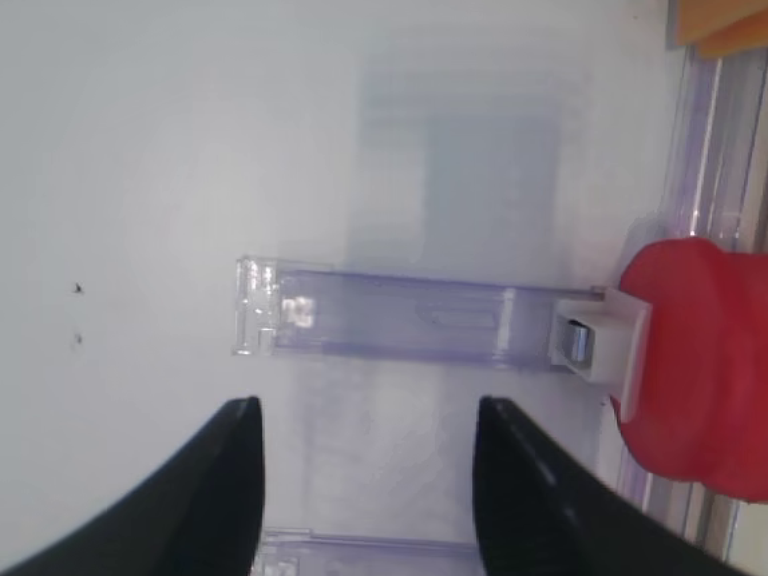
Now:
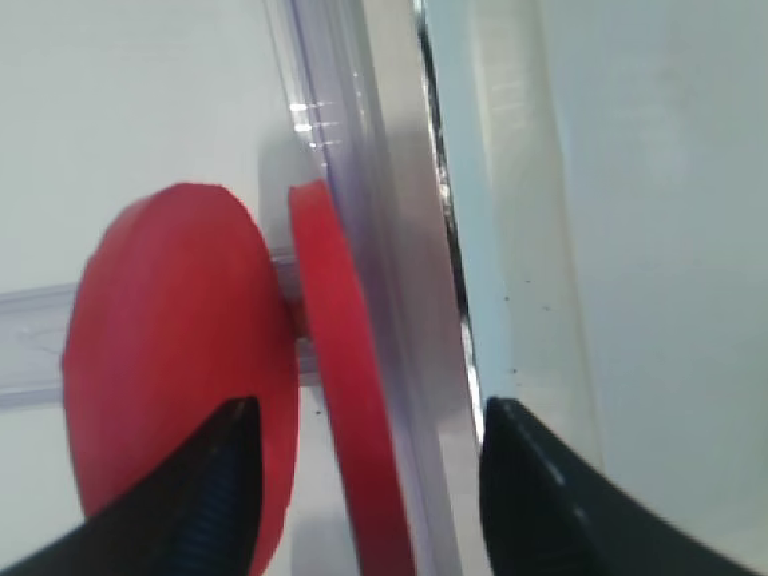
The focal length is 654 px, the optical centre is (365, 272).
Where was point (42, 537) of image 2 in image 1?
[352, 466]
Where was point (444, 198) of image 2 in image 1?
hidden
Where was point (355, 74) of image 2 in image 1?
[709, 194]
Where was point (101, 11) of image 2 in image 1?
[568, 116]
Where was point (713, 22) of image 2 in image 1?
out of view
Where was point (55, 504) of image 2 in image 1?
[377, 440]
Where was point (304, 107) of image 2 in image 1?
[671, 205]
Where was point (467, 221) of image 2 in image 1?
hidden
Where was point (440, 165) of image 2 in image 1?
hidden
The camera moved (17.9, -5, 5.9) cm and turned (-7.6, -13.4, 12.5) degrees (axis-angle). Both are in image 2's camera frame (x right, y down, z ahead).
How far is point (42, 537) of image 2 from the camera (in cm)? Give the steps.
Match in image 1: (352, 466)
Lens distortion: small
Corrected for the turn = (352, 466) rotated by (7.6, 13.4, -12.5) degrees = (538, 361)
Shift in x = 538 - 42 = 496 px
Pixels from centre = 538 - 365 = 173 px
Depth = (focal length * move right - pixels from centre * move ahead) / shift = (654 * 17.9 - 173 * 5.9) / 496 = (11706.6 - 1020.7) / 496 = 10685.9 / 496 = 21.5 cm
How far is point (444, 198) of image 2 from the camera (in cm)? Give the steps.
Match in image 1: hidden, so can't triangulate
Estimated depth: about 16.0 cm
